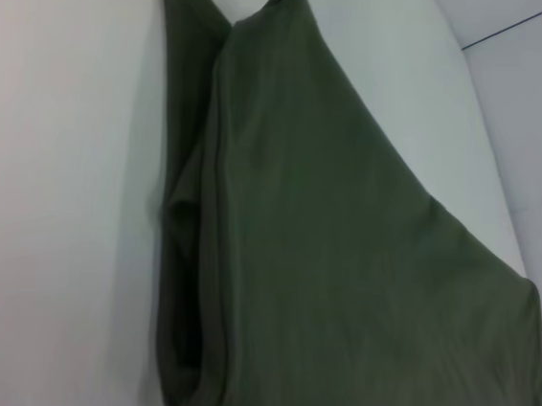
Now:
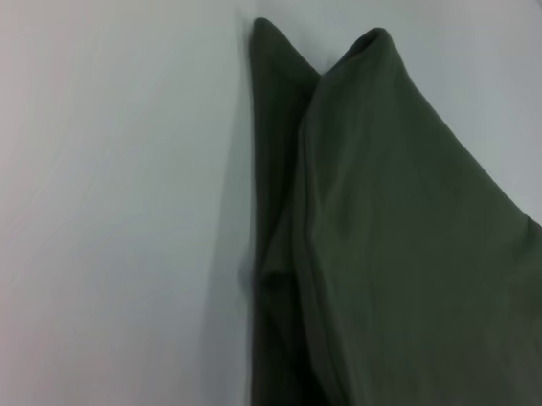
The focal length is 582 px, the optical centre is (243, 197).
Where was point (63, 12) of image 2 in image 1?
out of view
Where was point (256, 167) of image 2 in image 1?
[167, 103]
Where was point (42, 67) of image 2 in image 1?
out of view
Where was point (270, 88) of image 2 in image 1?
[184, 28]
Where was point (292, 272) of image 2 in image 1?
[202, 203]
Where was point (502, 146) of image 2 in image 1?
[404, 131]
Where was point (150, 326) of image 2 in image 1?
[47, 240]
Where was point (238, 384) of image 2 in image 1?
[143, 311]
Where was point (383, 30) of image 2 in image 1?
out of view
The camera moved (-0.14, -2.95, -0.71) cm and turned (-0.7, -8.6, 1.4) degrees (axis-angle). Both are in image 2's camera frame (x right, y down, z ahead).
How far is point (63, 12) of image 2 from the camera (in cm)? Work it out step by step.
Match in image 1: out of view, so can't triangulate
Depth by eye ≈ 20.8 cm
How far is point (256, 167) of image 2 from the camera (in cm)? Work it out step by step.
Match in image 1: (167, 103)
Lens distortion: small
Without the rotation = (167, 103) rotated by (0.7, 8.6, -1.4) degrees = (252, 97)
Disparity in y = 97 - 167 = -70 px
Pixels from centre = 97 - 197 = -100 px
Depth = (focal length · move down - pixels from centre · move ahead) / disparity = (582 · (-2.95) - (-100) · (-0.71)) / (-70) = (-1716.9 - 71) / (-70) = -1787.9 / (-70) = 25.5 cm
